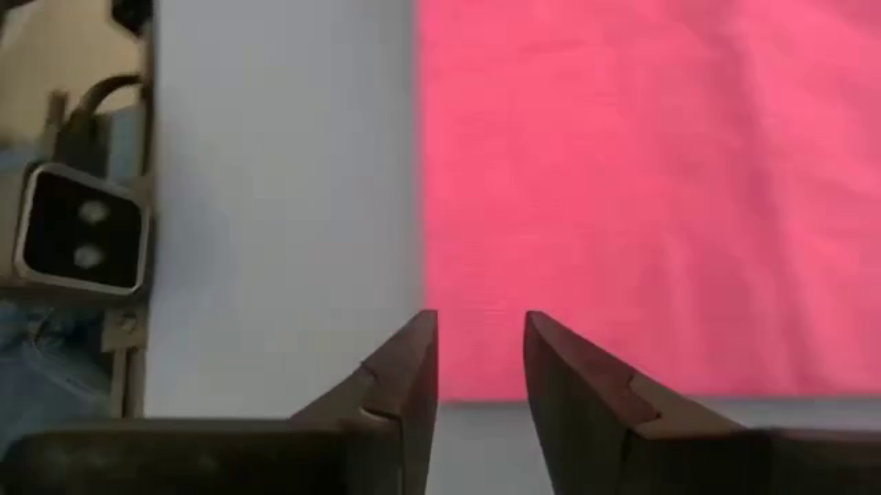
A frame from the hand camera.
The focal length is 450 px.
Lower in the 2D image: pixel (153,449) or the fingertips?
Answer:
In the 2D image, pixel (153,449) appears lower than the fingertips.
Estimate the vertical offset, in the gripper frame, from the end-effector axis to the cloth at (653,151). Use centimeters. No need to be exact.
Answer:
It's 3 cm up in the gripper's frame.
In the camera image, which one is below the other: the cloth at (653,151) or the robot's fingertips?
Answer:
The robot's fingertips appear below the cloth at (653,151) in the camera image.
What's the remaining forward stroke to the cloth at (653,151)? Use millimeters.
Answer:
Estimated 62 mm.
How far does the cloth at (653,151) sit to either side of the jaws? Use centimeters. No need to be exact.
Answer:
Roughly 6 cm right for the cloth at (653,151).
